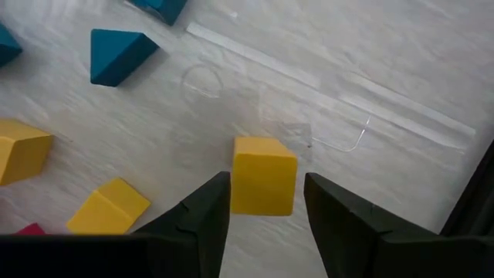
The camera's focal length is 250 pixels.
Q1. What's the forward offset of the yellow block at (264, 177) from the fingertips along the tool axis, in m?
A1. 0.012

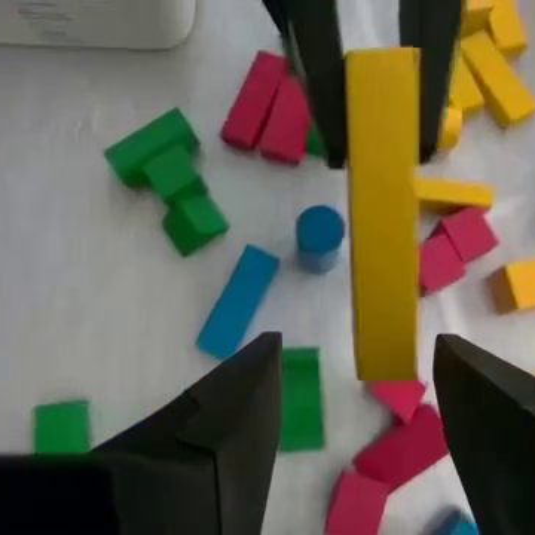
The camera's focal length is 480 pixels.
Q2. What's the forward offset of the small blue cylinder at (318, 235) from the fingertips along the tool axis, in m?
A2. 0.174

